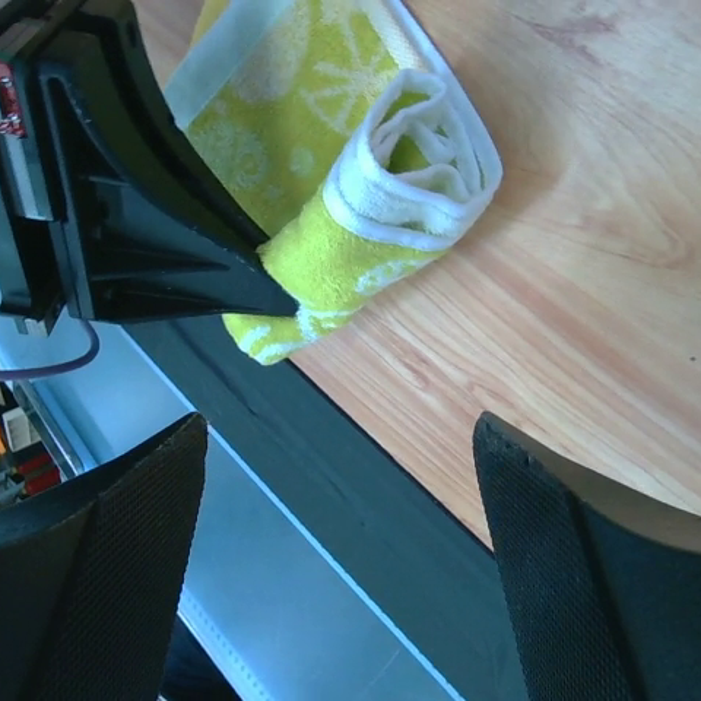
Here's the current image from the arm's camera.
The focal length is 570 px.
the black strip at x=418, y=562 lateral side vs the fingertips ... Right
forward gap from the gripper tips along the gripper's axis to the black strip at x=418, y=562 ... 3.0 centimetres
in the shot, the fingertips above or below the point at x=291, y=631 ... Above
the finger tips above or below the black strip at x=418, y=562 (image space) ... Above
